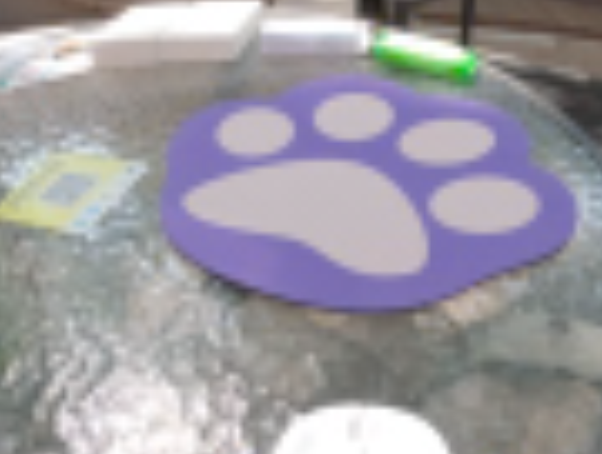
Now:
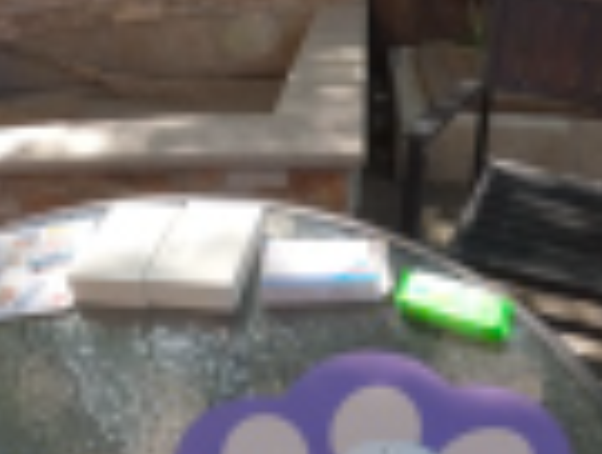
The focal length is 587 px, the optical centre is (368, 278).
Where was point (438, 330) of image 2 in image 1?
[411, 70]
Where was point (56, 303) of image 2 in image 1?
[77, 70]
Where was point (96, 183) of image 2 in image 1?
hidden
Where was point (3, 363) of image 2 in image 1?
[24, 108]
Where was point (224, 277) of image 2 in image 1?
[227, 32]
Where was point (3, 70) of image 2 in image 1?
[3, 2]
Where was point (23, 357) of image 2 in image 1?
[43, 101]
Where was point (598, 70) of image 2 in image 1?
out of view
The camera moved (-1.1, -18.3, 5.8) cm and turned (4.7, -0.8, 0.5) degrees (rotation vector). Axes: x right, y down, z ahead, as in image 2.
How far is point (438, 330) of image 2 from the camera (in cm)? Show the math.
In image 1: (411, 70)
Lens distortion: too large to triangulate
Estimated depth ≈ 45.4 cm
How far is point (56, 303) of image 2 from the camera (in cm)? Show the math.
In image 1: (77, 70)
Lens distortion: too large to triangulate
Estimated depth ≈ 46.4 cm
